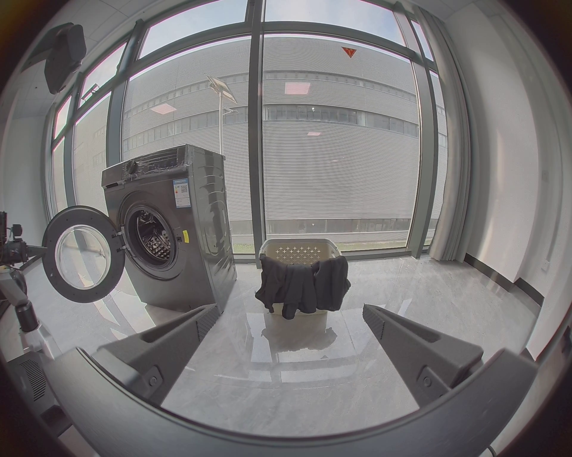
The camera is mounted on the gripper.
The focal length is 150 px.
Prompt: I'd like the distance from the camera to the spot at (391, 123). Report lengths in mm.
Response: roughly 984 millimeters

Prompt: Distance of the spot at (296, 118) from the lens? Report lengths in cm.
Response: roughly 99.0 centimeters

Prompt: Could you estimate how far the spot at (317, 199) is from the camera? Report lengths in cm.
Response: roughly 119.5 centimeters

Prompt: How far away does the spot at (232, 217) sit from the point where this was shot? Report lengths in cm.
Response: roughly 121.9 centimeters

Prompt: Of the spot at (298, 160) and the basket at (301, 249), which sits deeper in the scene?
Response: the spot at (298, 160)

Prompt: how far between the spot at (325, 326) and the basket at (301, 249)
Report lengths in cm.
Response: roughly 43.0 centimeters

